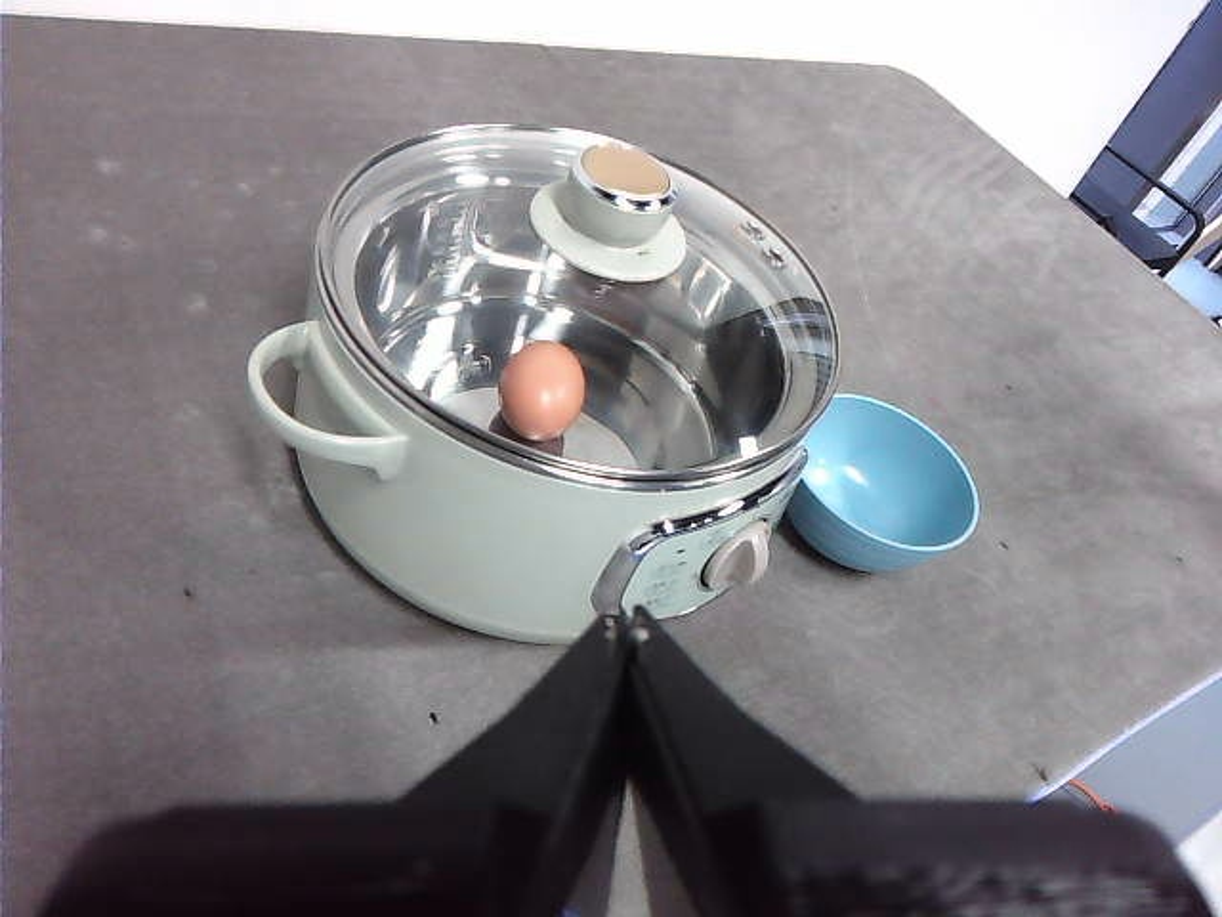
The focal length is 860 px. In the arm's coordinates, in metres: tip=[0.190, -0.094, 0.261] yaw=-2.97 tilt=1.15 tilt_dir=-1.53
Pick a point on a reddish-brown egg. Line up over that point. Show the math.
Reddish-brown egg: pixel (545, 390)
Where the gripper would land: below the picture
Gap right in the picture ≈ 0.006 m
Gap up in the picture ≈ 0.242 m
Picture right, in the arm's axes = (cos(yaw), sin(yaw)) = (cos(-2.97), sin(-2.97)) = (-0.985, -0.171)
Picture up, in the arm's axes = (-sin(yaw), cos(yaw)) = (0.171, -0.985)
Move = gap right × picture right + gap up × picture up = 0.006 × (-0.985, -0.171) + 0.242 × (0.171, -0.985) = (0.035, -0.239) m
New position = tip + move = (0.190, -0.094) + (0.035, -0.239) = (0.225, -0.333) m
Length of the move = √(0.035² + (-0.239)²) = 0.242 m
Lined up before moving (within 0.02 m)? 0.242 ≥ 0.02, so no
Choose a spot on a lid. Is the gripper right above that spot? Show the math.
Lid: pixel (726, 316)
Where the gripper would land: below the picture
Gap right in the picture ≈ 0.100 m
Gap up in the picture ≈ 0.315 m
Picture right, in the arm's axes = (cos(yaw), sin(yaw)) = (cos(-2.97), sin(-2.97)) = (-0.985, -0.171)
Picture up, in the arm's axes = (-sin(yaw), cos(yaw)) = (0.171, -0.985)
Move = gap right × picture right + gap up × picture up = 0.100 × (-0.985, -0.171) + 0.315 × (0.171, -0.985) = (-0.045, -0.327) m
New position = tip + move = (0.190, -0.094) + (-0.045, -0.327) = (0.145, -0.421) m
Length of the move = √((-0.045)² + (-0.327)²) = 0.330 m
Lined up (within 0.02 m)? 0.330 ≥ 0.02, so no
